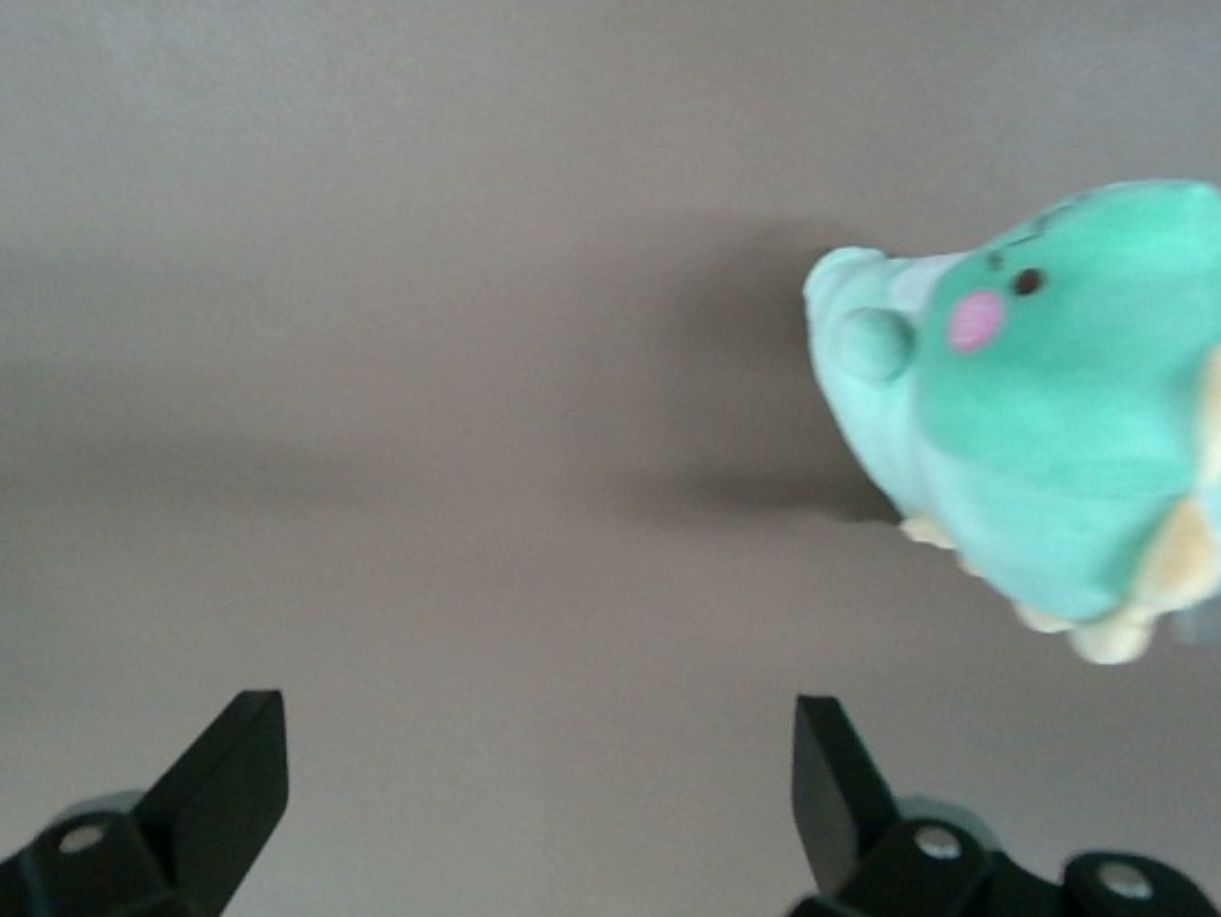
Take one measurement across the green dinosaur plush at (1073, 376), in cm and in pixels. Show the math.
Actual size ~ 12.4 cm
Endpoints: (1037, 217), (1138, 653)
Apparent size = sqrt((1138 - 1037)**2 + (653 - 217)**2) = 448 px
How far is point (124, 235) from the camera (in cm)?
37.9
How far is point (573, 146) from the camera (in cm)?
36.5
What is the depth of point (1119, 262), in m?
0.217
